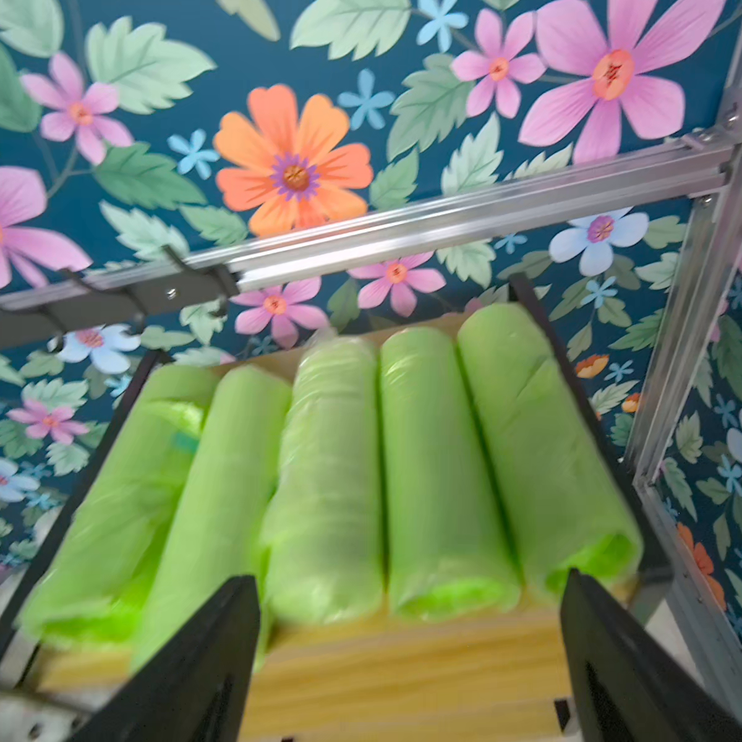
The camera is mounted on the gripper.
Estimate the lime green roll @ <323, 524>'s real width, not how big it looks in the image. I need it in meters. Tell me briefly. Best guess: 0.047 m.
What would a ruler say the lime green roll @ <323, 524> is, lengthwise, in meters? Answer in a sentence. It comes to about 0.133 m.
Can you tell how far the lime green roll @ <323, 524> is from the camera, in meters? Tell me briefly. Estimated at 0.173 m.
